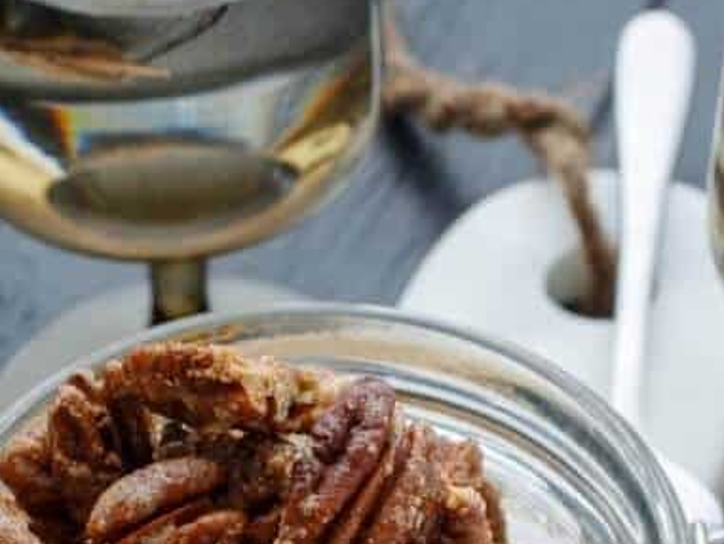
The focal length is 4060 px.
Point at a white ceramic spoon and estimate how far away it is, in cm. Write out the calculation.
Pixel: (645, 210)
Endpoints: (645, 16), (690, 518)
Span in the image = sqrt((690 - 645)**2 + (518 - 16)**2) = 504 px
Real span ~ 8.5 cm
Distance = focal length * real span / span in the image = 4060 * 8.5 / 504 = 68.5 cm
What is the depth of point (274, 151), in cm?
64.3
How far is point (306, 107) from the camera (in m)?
0.639
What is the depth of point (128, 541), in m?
0.513
